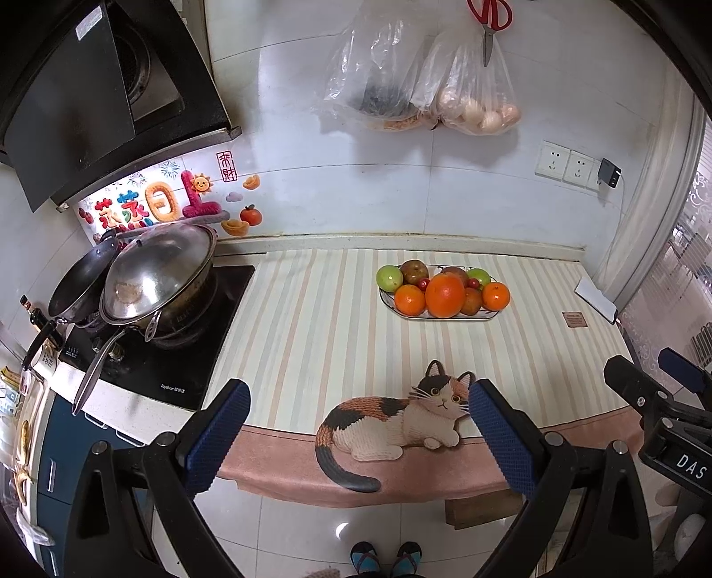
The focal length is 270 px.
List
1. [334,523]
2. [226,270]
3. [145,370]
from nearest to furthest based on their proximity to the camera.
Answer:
[145,370], [226,270], [334,523]

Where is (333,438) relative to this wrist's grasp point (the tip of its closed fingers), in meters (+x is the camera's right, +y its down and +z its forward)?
(-0.040, 0.184, 0.269)

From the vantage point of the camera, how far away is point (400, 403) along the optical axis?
435 millimetres

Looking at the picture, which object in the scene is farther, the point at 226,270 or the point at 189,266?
the point at 226,270

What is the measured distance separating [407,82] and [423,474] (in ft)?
2.017

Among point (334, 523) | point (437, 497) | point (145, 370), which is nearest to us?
point (437, 497)

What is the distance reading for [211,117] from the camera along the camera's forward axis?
0.372m

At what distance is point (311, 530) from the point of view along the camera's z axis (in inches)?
32.33

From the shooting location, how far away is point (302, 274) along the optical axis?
656 millimetres

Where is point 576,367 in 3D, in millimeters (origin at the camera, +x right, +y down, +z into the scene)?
(476, 143, 441)

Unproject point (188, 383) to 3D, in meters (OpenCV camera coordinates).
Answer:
(-0.343, 0.165, 0.457)

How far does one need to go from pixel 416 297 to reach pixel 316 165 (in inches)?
14.28

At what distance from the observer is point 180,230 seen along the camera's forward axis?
0.519 metres

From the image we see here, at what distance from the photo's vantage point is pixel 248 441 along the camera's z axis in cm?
39.2

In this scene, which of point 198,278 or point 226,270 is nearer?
point 198,278

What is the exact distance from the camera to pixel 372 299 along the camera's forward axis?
596 mm

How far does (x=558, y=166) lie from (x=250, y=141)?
0.733 m

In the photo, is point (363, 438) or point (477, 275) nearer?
point (363, 438)

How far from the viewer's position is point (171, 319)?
458mm

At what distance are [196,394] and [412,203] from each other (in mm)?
634

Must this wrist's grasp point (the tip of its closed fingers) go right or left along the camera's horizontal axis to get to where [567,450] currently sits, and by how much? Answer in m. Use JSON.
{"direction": "right", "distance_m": 0.068}

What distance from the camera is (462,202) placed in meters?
0.599

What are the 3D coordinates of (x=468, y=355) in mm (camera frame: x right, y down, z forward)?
(213, 102, 491)

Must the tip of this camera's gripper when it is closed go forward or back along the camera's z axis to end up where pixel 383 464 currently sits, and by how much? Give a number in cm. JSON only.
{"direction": "forward", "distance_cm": 23.6}

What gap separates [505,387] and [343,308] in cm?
36.6

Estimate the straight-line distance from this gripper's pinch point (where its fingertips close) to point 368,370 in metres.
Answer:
0.362

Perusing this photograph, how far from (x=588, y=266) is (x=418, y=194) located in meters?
0.651
